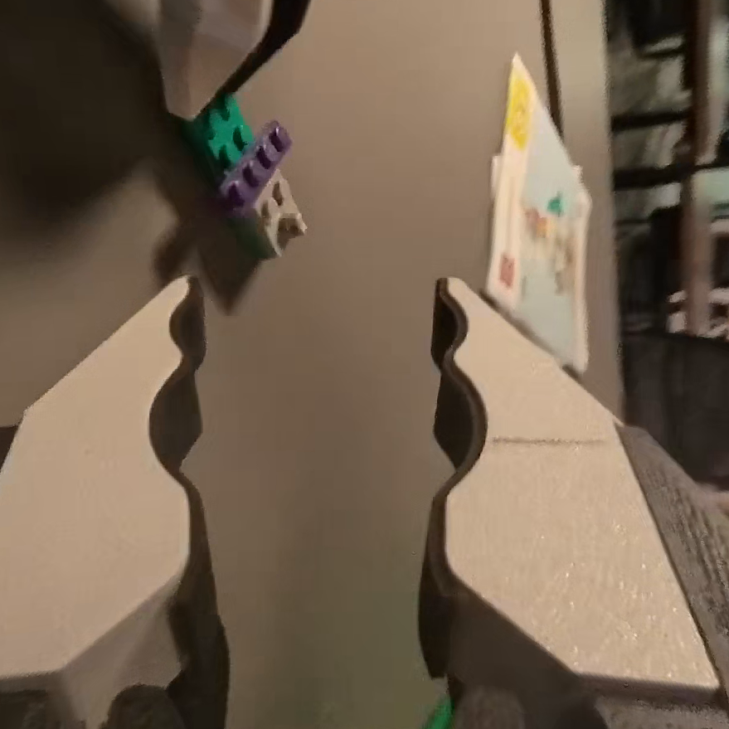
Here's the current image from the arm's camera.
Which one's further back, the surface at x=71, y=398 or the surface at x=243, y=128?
The surface at x=243, y=128
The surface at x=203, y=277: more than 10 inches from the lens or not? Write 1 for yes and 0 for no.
0
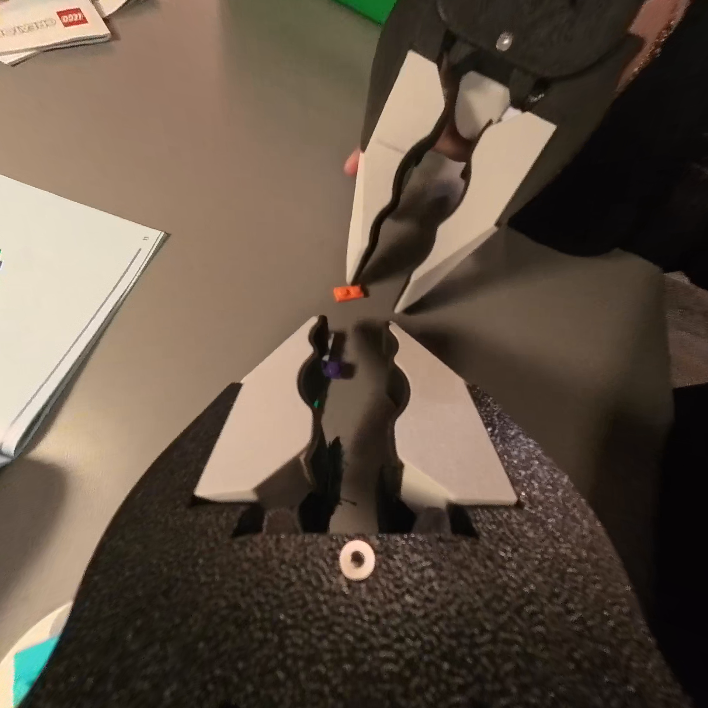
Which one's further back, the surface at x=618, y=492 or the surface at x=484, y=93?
The surface at x=618, y=492
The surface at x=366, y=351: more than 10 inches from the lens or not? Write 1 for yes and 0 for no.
0
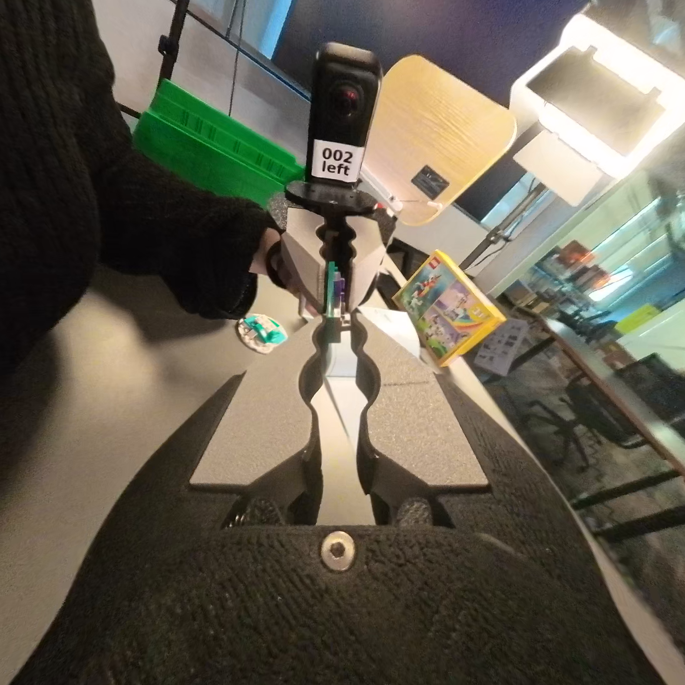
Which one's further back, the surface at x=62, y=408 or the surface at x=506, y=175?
The surface at x=506, y=175
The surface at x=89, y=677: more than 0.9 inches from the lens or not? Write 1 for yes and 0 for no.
1
